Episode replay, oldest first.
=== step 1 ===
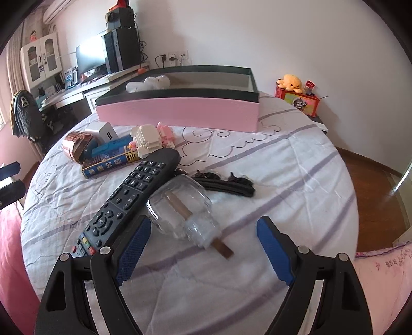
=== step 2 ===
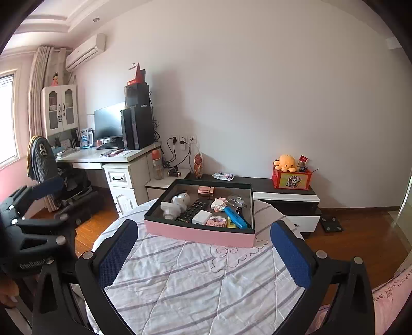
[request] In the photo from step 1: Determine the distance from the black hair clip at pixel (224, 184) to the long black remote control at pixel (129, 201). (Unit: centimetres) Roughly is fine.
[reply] 8
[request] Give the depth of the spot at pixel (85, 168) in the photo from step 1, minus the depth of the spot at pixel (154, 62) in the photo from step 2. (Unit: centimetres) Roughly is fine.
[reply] -108
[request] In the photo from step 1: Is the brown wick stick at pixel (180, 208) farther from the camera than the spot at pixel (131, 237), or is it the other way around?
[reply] brown wick stick at pixel (180, 208)
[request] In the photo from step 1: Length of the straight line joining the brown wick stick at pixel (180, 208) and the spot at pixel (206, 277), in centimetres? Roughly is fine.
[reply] 5
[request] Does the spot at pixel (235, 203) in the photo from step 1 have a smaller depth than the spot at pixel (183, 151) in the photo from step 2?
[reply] Yes
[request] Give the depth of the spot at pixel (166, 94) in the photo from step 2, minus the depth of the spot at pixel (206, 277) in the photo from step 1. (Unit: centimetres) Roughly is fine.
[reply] 125
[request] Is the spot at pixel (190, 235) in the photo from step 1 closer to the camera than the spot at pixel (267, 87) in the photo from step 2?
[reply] Yes
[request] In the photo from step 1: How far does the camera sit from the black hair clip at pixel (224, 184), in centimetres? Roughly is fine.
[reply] 13
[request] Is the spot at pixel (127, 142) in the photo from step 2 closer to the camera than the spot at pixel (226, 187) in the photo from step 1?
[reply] No
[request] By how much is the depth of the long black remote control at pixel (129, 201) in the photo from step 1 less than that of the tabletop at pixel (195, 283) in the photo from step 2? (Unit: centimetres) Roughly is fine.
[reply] 15
